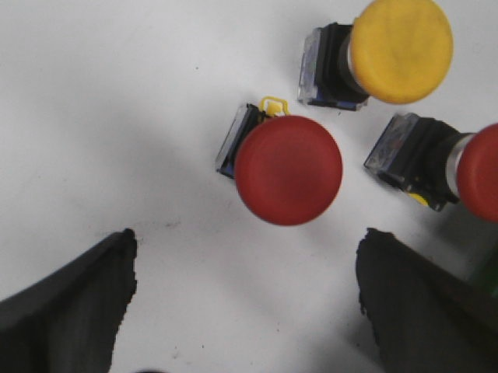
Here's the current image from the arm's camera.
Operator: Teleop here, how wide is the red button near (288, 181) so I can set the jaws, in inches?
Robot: Looks like 1.5 inches.
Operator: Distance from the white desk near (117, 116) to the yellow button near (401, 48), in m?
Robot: Roughly 0.132 meters in a straight line.
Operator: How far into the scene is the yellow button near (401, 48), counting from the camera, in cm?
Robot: It's 13.4 centimeters away.
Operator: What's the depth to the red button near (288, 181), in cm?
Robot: The camera is 13.1 centimeters from the red button near (288, 181).
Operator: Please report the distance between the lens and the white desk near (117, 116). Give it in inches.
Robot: Close to 7.5 inches.
